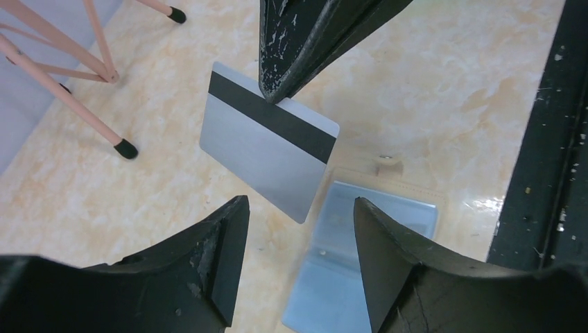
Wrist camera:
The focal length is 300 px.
Prompt: Camera-to-point 128,216 range, in centimeters? Format: JSON
Response: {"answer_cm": 37.1}

Prompt: closer to camera: point 188,165 or point 306,188? Format: JSON
Response: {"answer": "point 306,188"}

Prompt: Who is nearer to the camera, point 489,29 or point 187,255? Format: JSON
Response: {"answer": "point 187,255"}

Prompt: Please compute the straight-line distance between point 387,143 and point 489,29. [centimeters] Format: JSON
Response: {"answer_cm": 15.2}

Prompt: From point 188,165, how far is point 306,188, in centimeters? Format: JSON
Response: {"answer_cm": 26.8}

Prompt: So how far away from us is point 387,143 in this picture, in centimeters? Format: JSON
Response: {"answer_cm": 28.5}

